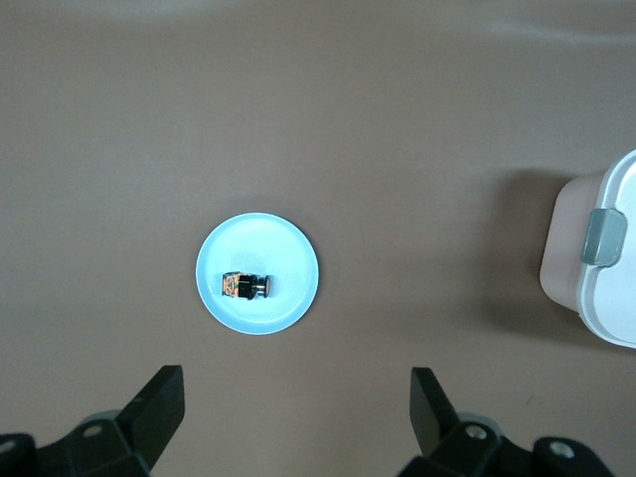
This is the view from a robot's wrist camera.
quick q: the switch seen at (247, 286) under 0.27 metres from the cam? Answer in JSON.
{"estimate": false}
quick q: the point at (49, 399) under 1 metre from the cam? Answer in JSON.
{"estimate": true}
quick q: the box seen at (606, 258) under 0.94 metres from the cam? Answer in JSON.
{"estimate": true}
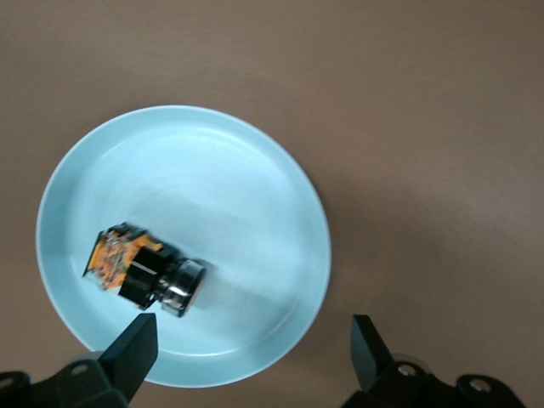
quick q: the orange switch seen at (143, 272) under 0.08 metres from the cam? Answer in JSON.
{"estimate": false}
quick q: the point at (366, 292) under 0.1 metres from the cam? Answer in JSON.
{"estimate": false}
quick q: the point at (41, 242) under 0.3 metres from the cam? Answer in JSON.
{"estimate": true}
